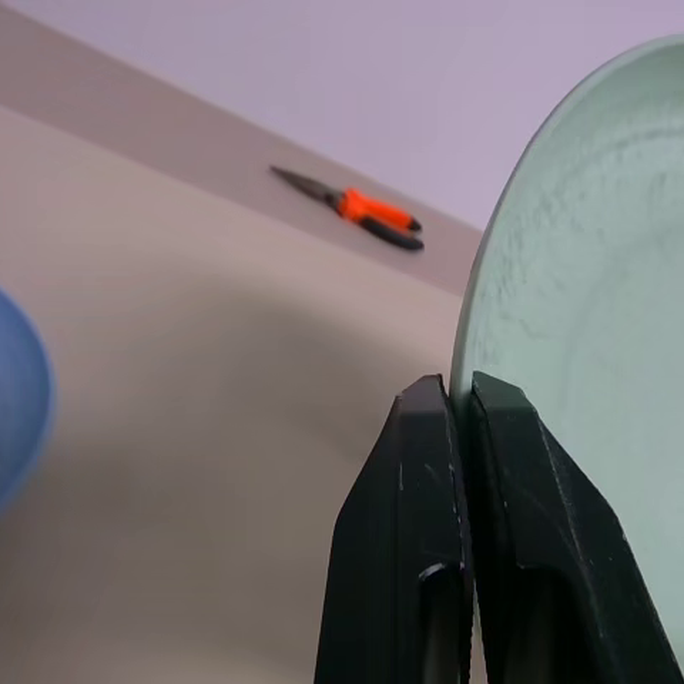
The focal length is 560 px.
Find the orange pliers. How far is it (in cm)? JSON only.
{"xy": [381, 220], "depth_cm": 54.9}
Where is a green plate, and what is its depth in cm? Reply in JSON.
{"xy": [663, 288], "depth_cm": 14.3}
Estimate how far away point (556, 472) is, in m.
0.07
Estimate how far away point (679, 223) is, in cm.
14.9
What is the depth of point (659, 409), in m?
0.14
